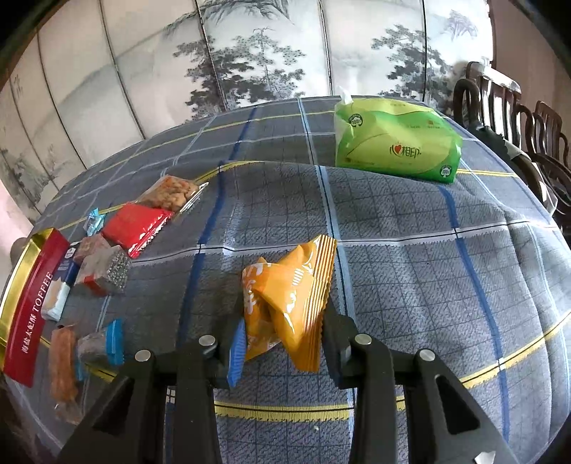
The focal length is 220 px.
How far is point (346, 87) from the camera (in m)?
0.81
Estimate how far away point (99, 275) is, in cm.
13.6
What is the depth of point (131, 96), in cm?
70.2
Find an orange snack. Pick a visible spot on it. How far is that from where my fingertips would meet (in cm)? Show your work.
Where the fingertips would meet: at (286, 303), depth ≈ 12.9 cm
Orange snack: at (286, 300), depth ≈ 9.0 cm
Ahead = object depth - fingertip depth = 9.0 - 12.9 = -3.9 cm
Right of the fingertips ≈ 0.0 cm
Down from the fingertips ≈ -1.2 cm
Distance = sqrt(ahead^2 + right^2 + down^2) = sqrt((-3.9)^2 + 0.0^2 + (-1.2)^2) = 4.1 cm
